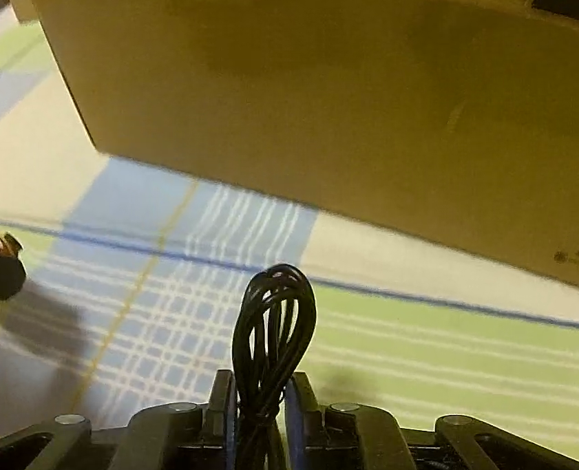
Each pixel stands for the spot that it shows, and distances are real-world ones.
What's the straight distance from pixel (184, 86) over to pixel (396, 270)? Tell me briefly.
The Euclidean distance from pixel (184, 86) to pixel (396, 270) measures 0.134 m.
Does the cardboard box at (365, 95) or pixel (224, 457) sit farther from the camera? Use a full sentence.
For the cardboard box at (365, 95) versus pixel (224, 457), the deeper object is the cardboard box at (365, 95).
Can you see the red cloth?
no
